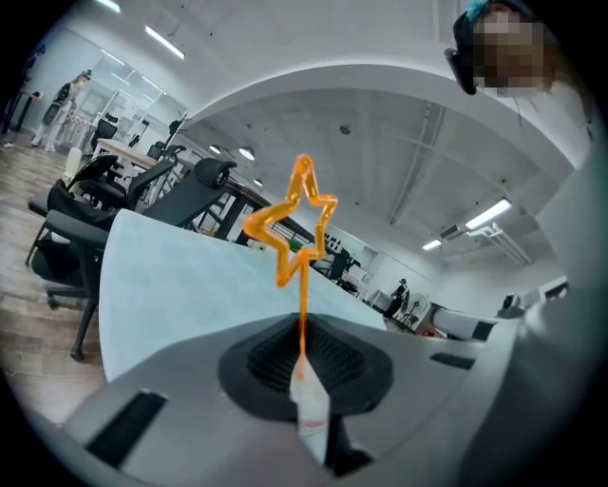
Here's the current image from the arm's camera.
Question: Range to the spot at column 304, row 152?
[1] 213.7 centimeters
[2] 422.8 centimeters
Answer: 2

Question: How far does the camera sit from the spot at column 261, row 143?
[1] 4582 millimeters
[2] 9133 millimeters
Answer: 1

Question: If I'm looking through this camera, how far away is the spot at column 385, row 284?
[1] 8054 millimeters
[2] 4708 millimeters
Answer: 2

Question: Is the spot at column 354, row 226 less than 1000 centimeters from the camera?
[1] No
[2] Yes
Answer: 2

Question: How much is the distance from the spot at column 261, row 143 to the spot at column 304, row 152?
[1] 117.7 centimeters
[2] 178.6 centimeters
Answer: 2

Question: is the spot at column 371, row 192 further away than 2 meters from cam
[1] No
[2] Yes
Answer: 2

